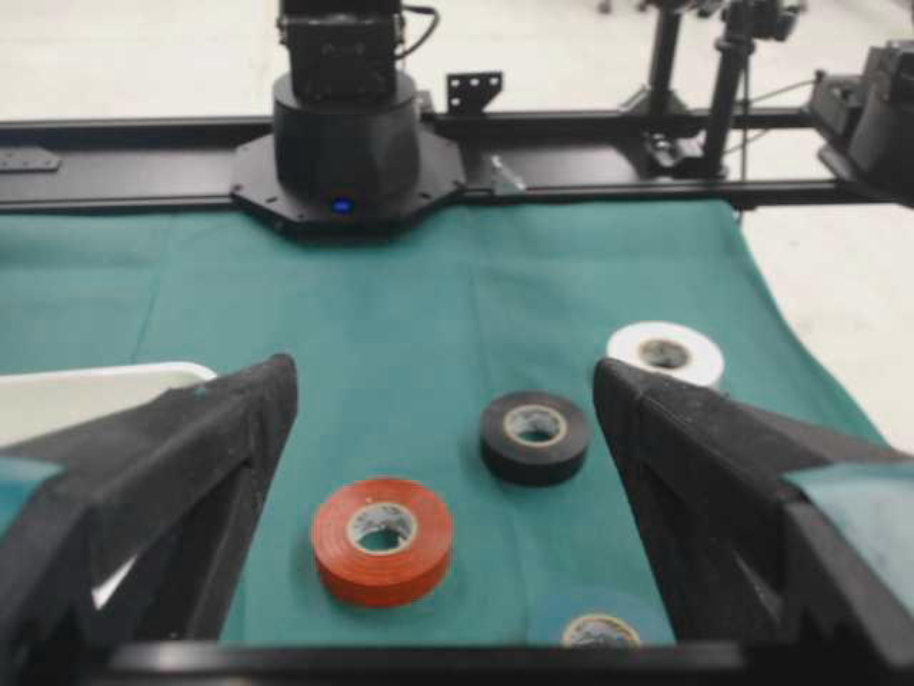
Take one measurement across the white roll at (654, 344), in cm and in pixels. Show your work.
Actual span ≈ 7.6 cm
Edge pixels: (615, 333), (724, 365)
Span in the image = √((724 - 615)² + (365 - 333)²) = 114 px
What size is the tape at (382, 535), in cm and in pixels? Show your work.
Actual span ≈ 7.2 cm
Edge pixels: (312, 542), (450, 542)
Span in the image = 450 - 312 = 138 px
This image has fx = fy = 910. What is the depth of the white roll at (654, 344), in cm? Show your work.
Depth = focal length · actual span / span in the image = 910 · 7.6 / 114 = 60.7 cm
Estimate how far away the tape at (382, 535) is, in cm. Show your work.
Depth = focal length · actual span / span in the image = 910 · 7.2 / 138 = 47.5 cm
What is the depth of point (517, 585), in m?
0.48
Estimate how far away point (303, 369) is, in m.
0.62
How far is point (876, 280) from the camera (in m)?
2.19
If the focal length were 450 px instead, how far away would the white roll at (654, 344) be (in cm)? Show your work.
Depth = focal length · actual span / span in the image = 450 · 7.6 / 114 = 30.0 cm
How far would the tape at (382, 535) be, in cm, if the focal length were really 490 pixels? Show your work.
Depth = focal length · actual span / span in the image = 490 · 7.2 / 138 = 25.6 cm
